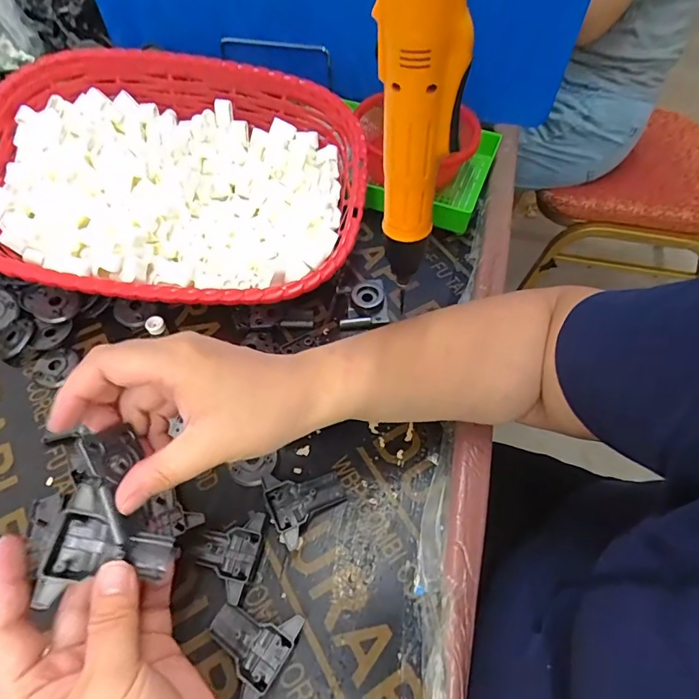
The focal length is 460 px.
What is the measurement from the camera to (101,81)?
0.480 metres

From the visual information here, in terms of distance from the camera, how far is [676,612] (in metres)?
0.203

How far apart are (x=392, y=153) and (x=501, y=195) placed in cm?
32.7

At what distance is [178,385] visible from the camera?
0.240 meters

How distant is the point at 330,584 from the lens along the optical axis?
330 millimetres

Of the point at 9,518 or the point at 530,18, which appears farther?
the point at 530,18

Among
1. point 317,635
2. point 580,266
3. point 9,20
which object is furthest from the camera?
point 580,266

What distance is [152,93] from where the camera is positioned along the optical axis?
0.489 metres

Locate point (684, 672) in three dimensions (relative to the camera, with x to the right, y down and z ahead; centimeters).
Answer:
(14.1, 13.6, 19.3)

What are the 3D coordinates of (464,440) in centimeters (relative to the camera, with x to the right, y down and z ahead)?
(9.4, 7.5, 37.8)

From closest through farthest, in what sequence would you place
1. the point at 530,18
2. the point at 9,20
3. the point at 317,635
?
1. the point at 317,635
2. the point at 530,18
3. the point at 9,20

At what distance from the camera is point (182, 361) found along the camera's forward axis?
0.789 feet

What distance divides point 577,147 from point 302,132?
66.9 cm

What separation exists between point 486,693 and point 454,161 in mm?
492

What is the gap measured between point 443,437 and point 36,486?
0.331 metres

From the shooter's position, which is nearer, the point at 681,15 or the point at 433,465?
the point at 433,465

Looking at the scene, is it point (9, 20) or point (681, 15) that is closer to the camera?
point (9, 20)

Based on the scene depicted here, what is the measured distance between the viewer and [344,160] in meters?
0.466

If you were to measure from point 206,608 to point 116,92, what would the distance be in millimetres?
503

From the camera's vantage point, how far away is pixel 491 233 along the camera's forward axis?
1.691 feet

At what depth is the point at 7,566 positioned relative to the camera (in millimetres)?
238

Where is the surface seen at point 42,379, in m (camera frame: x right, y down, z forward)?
(-0.278, 0.027, 0.418)

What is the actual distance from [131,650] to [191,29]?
2.343 feet
